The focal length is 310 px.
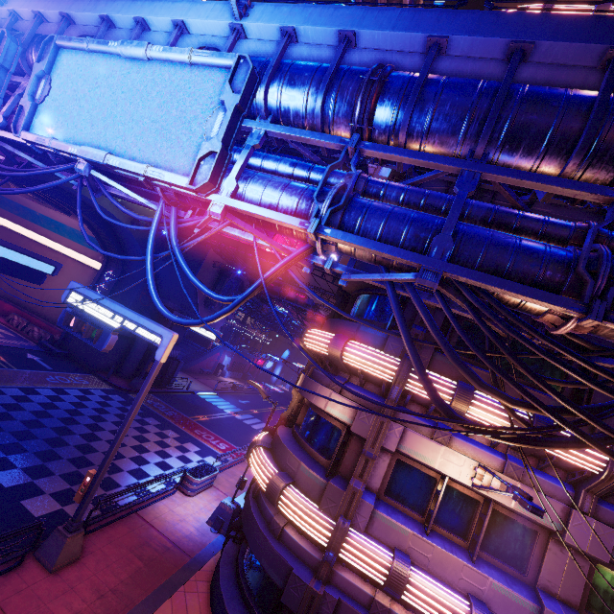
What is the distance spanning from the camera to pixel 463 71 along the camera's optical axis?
6.55 m

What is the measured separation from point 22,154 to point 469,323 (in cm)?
1645

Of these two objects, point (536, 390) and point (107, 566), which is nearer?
point (536, 390)

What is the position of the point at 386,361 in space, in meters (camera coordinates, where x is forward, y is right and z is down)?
(8.91, 2.30, 1.57)

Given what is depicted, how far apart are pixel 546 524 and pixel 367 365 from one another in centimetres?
563

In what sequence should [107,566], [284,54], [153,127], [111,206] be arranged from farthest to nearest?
1. [111,206]
2. [107,566]
3. [284,54]
4. [153,127]

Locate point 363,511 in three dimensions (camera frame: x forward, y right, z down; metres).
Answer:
(8.38, 1.53, 5.59)

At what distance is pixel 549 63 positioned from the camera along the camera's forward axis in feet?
19.0

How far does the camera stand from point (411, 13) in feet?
20.9

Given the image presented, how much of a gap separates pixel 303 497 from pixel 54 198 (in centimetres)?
2753

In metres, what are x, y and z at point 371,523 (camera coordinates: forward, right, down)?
(8.37, 1.76, 5.90)

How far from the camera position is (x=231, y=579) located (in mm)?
10062

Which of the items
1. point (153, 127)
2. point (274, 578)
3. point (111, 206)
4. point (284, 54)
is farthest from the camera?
point (111, 206)

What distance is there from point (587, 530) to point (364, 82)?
1135 cm

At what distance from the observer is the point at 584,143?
202 inches

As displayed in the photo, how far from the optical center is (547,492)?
7.88m

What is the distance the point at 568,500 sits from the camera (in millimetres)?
7734

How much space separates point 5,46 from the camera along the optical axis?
941 centimetres

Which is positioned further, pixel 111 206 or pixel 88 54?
pixel 111 206

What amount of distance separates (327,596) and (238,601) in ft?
10.7

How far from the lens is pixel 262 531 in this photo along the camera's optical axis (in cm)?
938

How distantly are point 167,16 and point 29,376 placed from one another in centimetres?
2204
